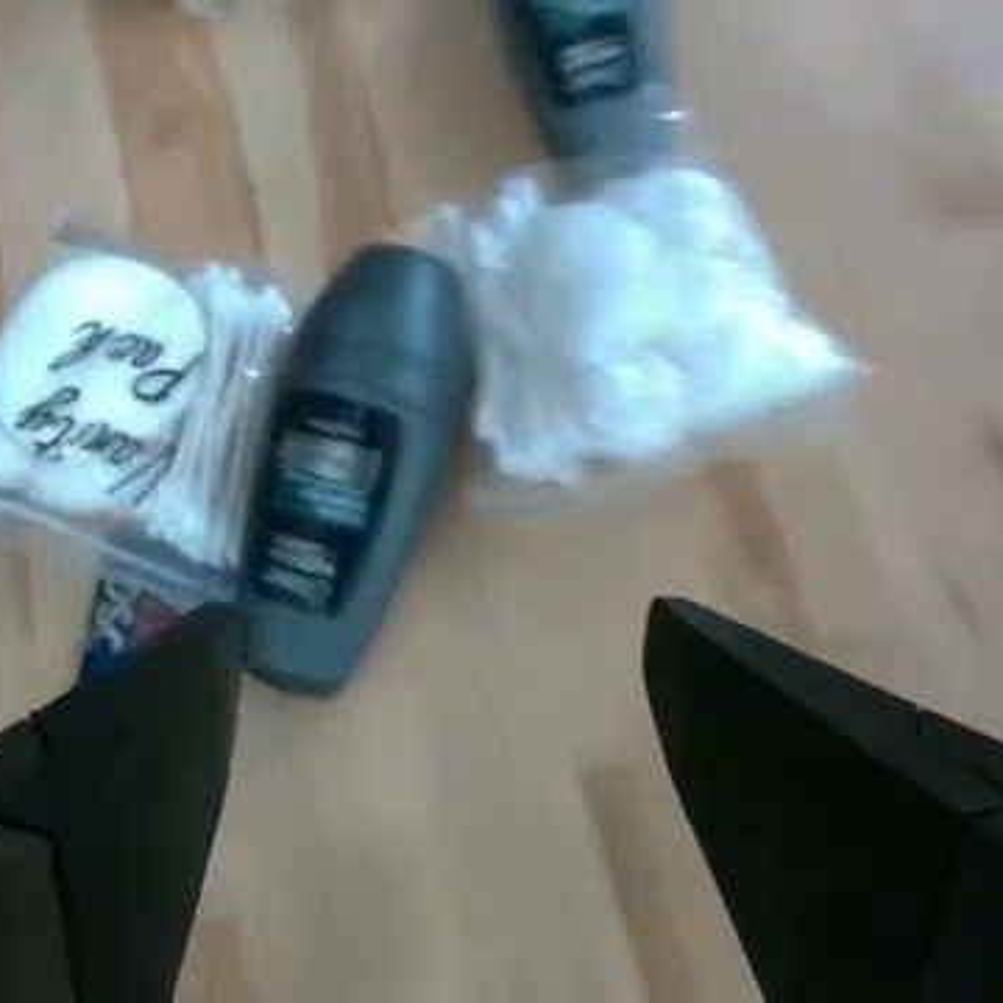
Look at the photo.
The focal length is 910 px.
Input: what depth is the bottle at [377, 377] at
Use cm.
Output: 21.7cm
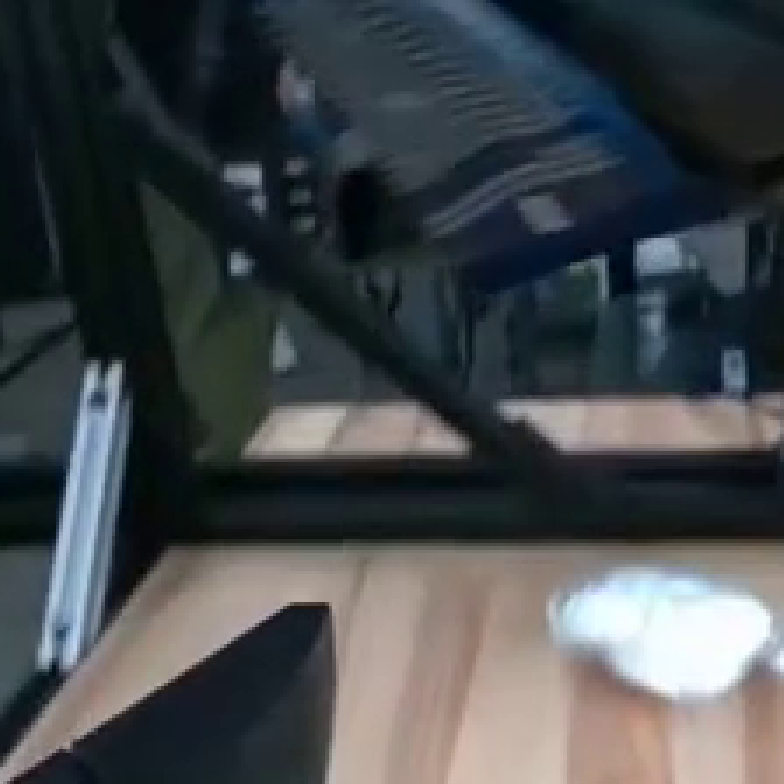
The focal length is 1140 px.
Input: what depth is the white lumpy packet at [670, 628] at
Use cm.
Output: 47.4cm
